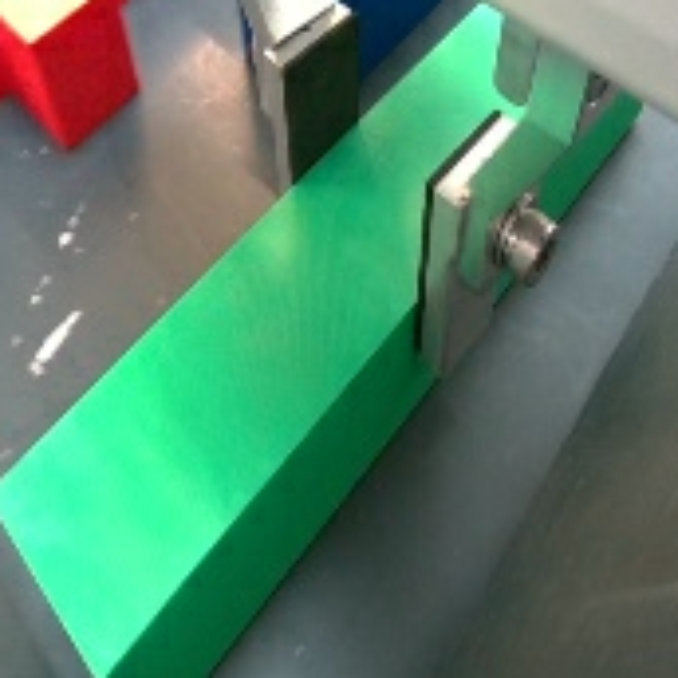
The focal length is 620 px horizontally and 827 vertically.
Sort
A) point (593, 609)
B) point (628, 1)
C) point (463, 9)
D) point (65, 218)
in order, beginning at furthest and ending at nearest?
point (463, 9)
point (65, 218)
point (593, 609)
point (628, 1)

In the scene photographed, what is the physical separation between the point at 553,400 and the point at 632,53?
10.5 centimetres

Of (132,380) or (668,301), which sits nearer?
(132,380)

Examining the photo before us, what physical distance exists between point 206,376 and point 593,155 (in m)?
0.129

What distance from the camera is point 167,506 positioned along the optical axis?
4.69 inches

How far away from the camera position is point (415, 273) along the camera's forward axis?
0.142 meters

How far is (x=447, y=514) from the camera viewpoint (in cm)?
14.9

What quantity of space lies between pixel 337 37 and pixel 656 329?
3.73 inches

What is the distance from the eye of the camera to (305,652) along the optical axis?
0.135 m

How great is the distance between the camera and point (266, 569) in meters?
0.137

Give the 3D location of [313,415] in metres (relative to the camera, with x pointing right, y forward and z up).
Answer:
(-0.005, 0.127, -0.012)

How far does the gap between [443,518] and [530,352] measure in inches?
1.78

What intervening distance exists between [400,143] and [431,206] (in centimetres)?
4.1

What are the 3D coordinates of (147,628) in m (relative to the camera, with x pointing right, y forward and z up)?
(-0.035, 0.110, -0.040)

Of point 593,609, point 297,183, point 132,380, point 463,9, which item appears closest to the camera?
point 593,609

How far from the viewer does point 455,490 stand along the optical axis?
15.1 centimetres

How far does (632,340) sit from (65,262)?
0.159 meters

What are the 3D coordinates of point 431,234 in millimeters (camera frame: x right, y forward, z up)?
(19, 124, 16)

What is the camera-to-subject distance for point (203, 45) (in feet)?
0.732

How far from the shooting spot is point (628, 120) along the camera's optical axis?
0.644 ft

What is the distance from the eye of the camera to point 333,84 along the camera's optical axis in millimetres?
150

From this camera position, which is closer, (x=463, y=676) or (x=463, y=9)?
(x=463, y=676)

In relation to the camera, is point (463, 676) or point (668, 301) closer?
point (463, 676)
